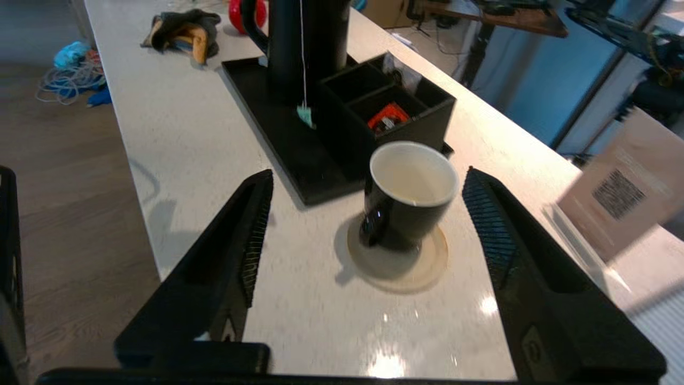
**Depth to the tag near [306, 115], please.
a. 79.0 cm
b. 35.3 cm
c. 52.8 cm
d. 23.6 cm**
c

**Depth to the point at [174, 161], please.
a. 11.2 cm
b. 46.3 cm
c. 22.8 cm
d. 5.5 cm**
b

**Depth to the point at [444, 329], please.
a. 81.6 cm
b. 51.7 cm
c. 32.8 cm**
c

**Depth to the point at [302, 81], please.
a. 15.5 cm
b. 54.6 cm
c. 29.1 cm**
b

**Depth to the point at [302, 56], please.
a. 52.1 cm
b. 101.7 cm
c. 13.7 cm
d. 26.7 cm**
a

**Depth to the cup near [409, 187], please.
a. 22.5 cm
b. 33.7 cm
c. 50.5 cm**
b

